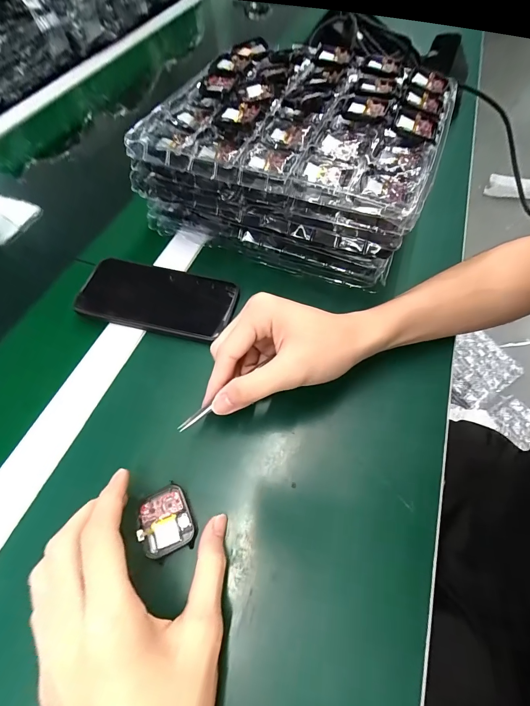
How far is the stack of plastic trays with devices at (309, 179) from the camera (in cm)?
37.4
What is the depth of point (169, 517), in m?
0.234
